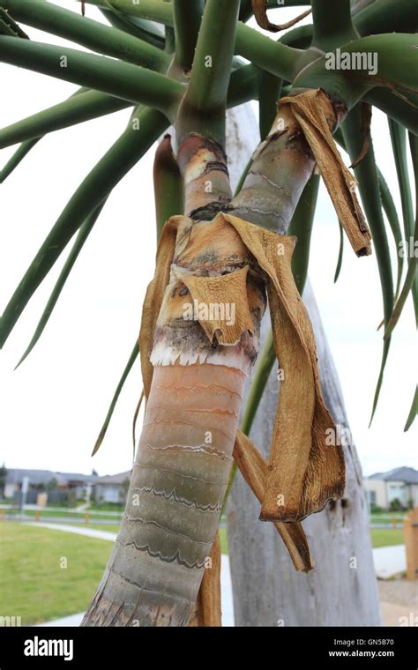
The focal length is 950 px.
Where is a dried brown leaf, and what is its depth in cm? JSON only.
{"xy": [332, 163], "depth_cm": 114.4}
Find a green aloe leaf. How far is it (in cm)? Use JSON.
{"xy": [374, 222], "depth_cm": 133.3}
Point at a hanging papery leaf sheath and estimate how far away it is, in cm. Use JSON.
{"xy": [287, 348], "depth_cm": 111.1}
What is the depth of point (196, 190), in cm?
119.0
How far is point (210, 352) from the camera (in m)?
1.107
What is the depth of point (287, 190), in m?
1.167
